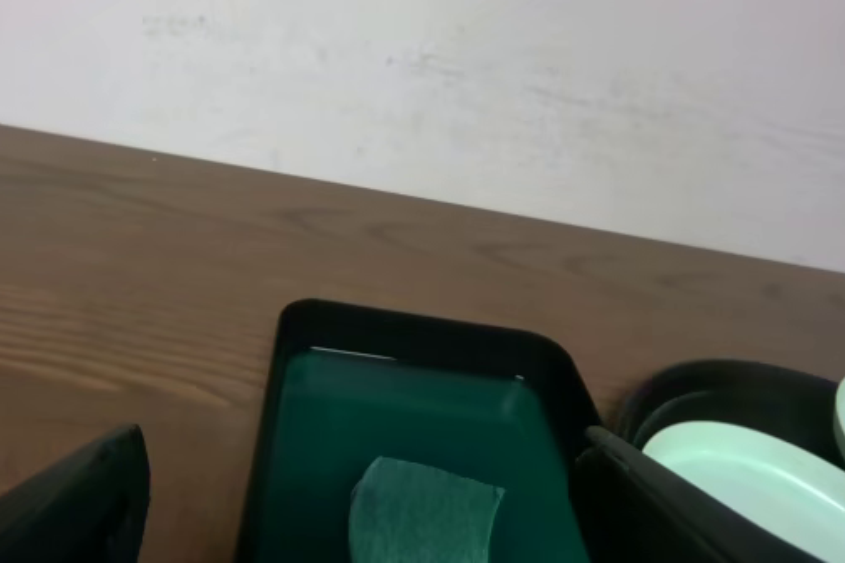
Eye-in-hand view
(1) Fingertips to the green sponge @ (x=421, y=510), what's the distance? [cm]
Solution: Distance is 16.8 cm.
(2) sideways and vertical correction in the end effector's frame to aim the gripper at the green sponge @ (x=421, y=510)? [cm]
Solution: Move the gripper 2.8 cm right and 13.4 cm down.
